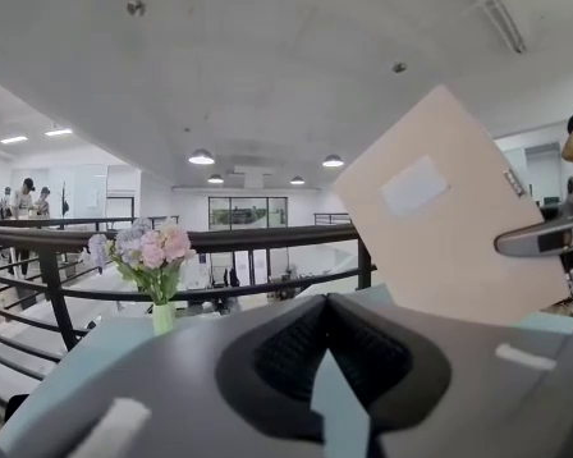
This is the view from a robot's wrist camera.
pixel (x=319, y=170) compared to pixel (x=243, y=117), nearer	pixel (x=243, y=117)
pixel (x=200, y=138) compared to pixel (x=290, y=74), nearer	pixel (x=290, y=74)
pixel (x=335, y=23) compared to pixel (x=232, y=152), nearer	pixel (x=335, y=23)
pixel (x=169, y=315) range from camera	40cm
pixel (x=319, y=170) ↔ pixel (x=200, y=138) distance	398cm
d(pixel (x=243, y=117), pixel (x=290, y=74))	162cm
